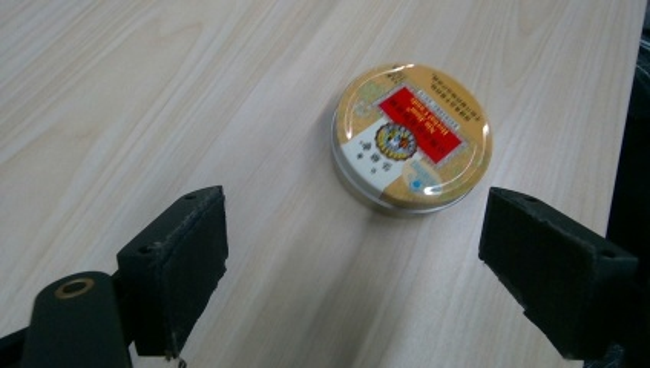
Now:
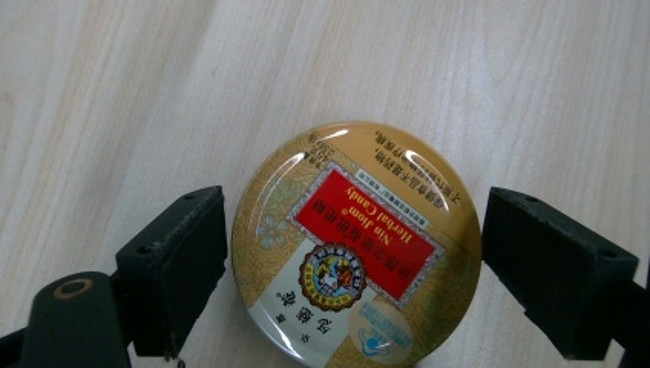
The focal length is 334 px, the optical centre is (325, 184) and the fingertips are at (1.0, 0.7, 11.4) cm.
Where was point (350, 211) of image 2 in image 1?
[411, 109]
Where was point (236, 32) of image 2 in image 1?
[346, 22]
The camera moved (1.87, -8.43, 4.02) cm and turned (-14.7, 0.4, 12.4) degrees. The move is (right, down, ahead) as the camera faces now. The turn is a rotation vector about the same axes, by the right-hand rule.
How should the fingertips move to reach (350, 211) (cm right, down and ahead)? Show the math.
Same point in image 1: (411, 109)
Lens distortion: small
With the camera's turn undone = (411, 109) rotated by (14.7, -0.4, -12.4) degrees = (388, -7)
Parallax in y = -7 - 211 = -218 px
Pixels from centre = -7 - 184 = -191 px
Depth = (focal length × move down - pixels from centre × move ahead) / parallax = (334 × (-8.43) - (-191) × 4.02) / (-218) = (-2815.62 - (-767.82)) / (-218) = -2047.8 / (-218) = 9.4 cm
Right of the camera = (x - centre x) × depth / focal length = (350 - 325) × 9.4 / 334 = 0.7 cm
Down from the camera = (y - centre y) × depth / focal length = (211 - 184) × 9.4 / 334 = 0.8 cm
Offset = (right, down, depth) - fingertips = (0.7, 0.8, 9.4) - (1.0, 0.7, 11.4) = (-0.3, 0.1, -2.0) cm
Between the fingers? yes
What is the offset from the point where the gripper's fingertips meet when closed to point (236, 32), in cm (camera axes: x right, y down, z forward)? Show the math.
Same point in image 1: (346, 22)
Lens distortion: small
With the camera's turn undone = (346, 22) rotated by (14.7, -0.4, -12.4) degrees = (295, -102)
Parallax in y = -102 - 32 = -134 px
Pixels from centre = -102 - 184 = -286 px
Depth = (focal length × move down - pixels from centre × move ahead) / parallax = (334 × (-8.43) - (-286) × 4.02) / (-134) = (-2815.62 - (-1149.72)) / (-134) = -1665.9 / (-134) = 12.4 cm
Right of the camera = (x - centre x) × depth / focal length = (236 - 325) × 12.4 / 334 = -3.3 cm
Down from the camera = (y - centre y) × depth / focal length = (32 - 184) × 12.4 / 334 = -5.6 cm
Offset = (right, down, depth) - fingertips = (-3.3, -5.6, 12.4) - (1.0, 0.7, 11.4) = (-4.3, -6.3, 1.0) cm
Between the fingers? no
